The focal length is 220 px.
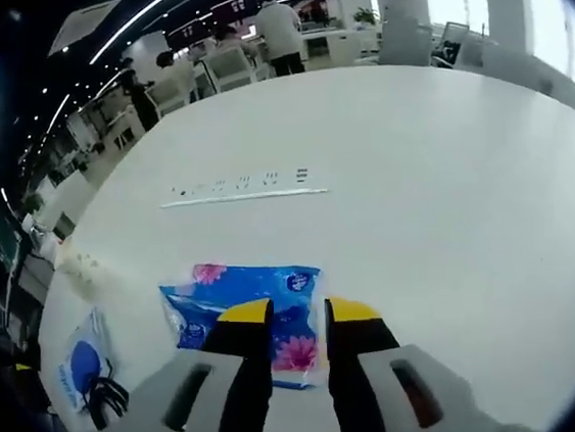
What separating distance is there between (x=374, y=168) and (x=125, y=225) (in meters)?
0.434

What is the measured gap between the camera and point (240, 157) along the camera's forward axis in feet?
1.138

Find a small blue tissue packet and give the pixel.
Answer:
[211, 292]

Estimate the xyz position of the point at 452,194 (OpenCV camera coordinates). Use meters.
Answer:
(0.186, -0.023, 0.191)

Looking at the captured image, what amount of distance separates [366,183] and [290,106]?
30.4cm

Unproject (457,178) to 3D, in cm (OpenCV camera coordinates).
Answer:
(20.7, -4.5, 20.3)

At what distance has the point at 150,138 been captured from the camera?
652 mm

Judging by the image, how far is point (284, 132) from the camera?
36.5 centimetres

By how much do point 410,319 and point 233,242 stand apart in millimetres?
190

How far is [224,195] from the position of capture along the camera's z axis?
0.291 metres

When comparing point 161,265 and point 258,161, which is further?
point 258,161

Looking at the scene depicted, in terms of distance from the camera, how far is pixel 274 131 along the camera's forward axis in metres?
0.380

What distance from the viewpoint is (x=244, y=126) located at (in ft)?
1.424

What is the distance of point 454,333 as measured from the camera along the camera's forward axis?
0.367 ft

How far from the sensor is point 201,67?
2594 millimetres

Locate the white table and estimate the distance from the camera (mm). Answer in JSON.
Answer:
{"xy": [427, 171], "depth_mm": 223}

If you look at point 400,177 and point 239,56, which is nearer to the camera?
point 400,177

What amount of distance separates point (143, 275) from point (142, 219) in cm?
12.8

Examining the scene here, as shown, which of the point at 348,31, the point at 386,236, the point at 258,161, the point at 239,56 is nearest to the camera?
the point at 386,236

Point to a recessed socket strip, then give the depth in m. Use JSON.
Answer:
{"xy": [238, 184], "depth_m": 0.300}
